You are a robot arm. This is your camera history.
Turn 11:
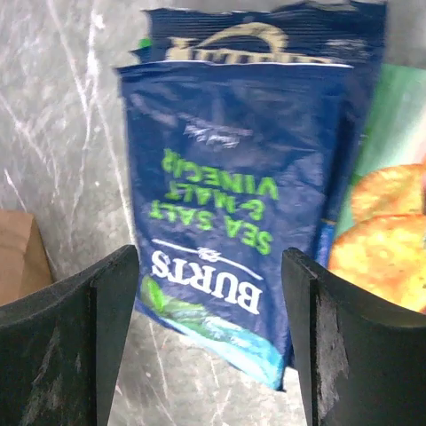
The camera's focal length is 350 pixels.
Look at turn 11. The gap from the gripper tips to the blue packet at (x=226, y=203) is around 0.05 meters.
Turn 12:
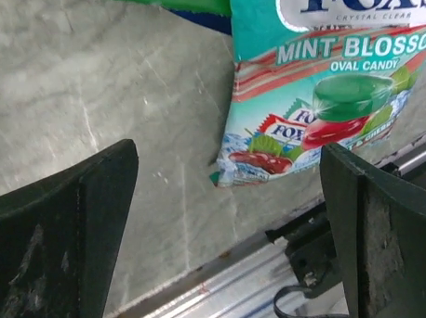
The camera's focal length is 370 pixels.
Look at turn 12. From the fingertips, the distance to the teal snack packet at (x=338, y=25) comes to 0.08 meters.
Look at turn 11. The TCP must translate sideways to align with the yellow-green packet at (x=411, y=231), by 0.09 meters to the right.
